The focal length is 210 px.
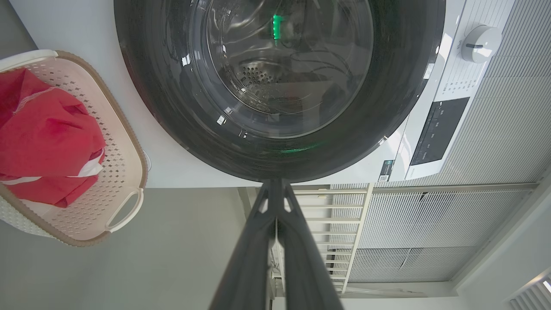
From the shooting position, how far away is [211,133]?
0.403m

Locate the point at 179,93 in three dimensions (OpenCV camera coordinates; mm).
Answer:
(-168, -100, 361)

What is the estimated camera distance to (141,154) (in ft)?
1.402

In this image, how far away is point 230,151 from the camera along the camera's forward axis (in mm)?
417

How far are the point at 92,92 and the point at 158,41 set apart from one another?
172 mm

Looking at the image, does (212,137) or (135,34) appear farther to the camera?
(212,137)

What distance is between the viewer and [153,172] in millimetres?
487

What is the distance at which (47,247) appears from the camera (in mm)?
386

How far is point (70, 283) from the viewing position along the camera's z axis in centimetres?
42.6

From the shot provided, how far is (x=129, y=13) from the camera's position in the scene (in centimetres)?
28.0

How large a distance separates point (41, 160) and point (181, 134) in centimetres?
19.3

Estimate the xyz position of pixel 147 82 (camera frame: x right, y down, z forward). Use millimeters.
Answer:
(-209, -113, 335)

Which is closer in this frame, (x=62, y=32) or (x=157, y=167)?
(x=62, y=32)

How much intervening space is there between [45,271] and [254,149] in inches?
18.65

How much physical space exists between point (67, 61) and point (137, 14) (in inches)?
5.94

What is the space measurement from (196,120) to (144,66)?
11.7cm

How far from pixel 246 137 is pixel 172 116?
14.2 cm

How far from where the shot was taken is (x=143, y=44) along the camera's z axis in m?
0.305

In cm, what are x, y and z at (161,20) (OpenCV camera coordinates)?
(-16.7, -19.1, 29.7)

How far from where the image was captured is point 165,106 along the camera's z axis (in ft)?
1.186
